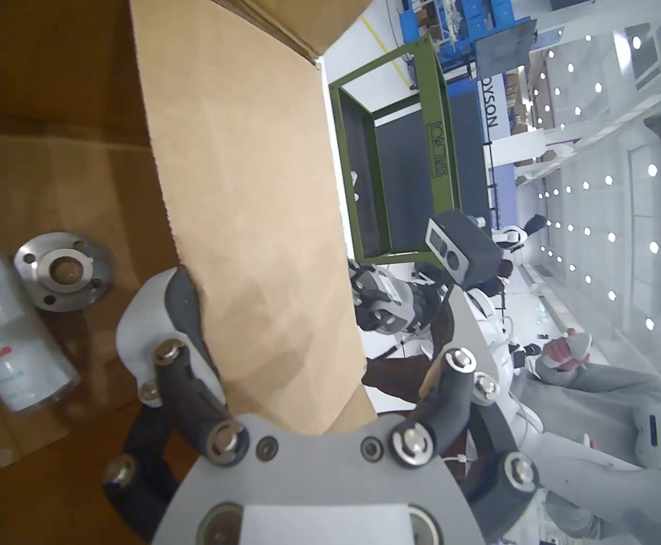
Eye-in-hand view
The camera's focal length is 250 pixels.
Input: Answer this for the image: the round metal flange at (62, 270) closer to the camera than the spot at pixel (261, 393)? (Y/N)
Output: N
